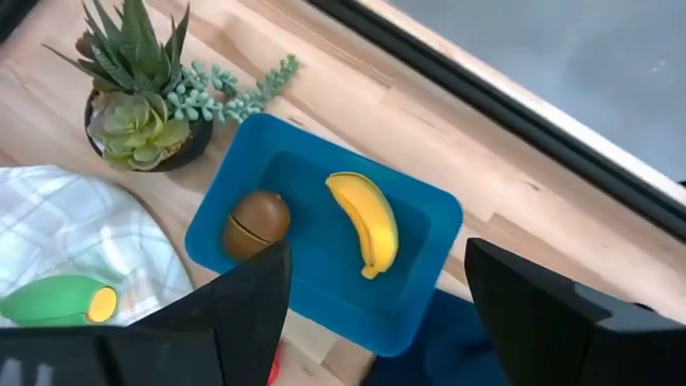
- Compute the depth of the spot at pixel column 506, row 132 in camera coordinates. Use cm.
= 32.6
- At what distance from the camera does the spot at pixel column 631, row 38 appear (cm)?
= 119.5
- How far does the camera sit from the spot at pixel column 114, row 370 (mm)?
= 37
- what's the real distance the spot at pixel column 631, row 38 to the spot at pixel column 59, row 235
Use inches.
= 64.0
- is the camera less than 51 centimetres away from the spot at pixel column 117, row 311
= Yes
